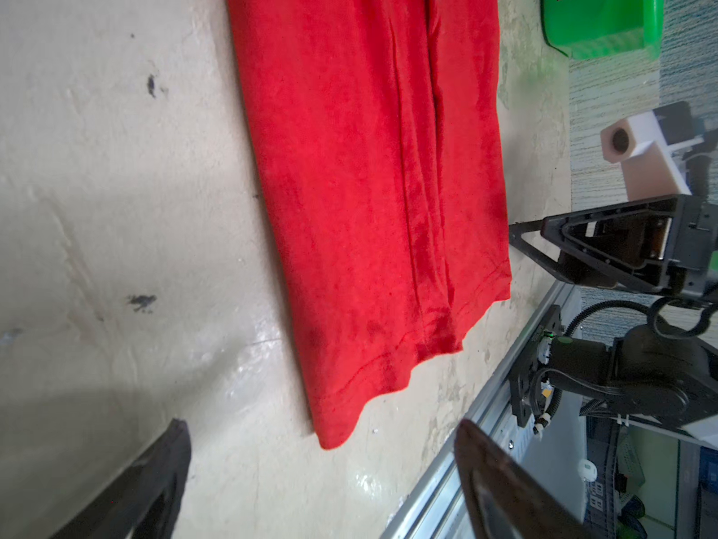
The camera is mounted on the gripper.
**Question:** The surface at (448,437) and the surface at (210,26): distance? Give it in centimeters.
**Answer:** 28.1

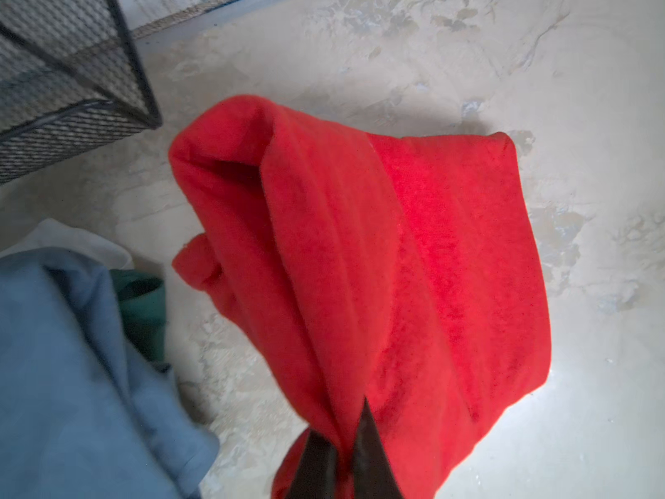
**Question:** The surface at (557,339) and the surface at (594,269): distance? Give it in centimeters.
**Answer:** 7.0

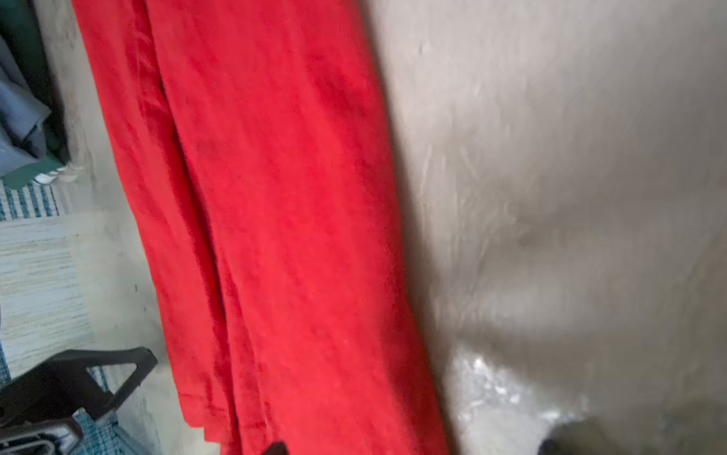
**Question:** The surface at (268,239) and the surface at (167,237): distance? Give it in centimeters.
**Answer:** 12.5

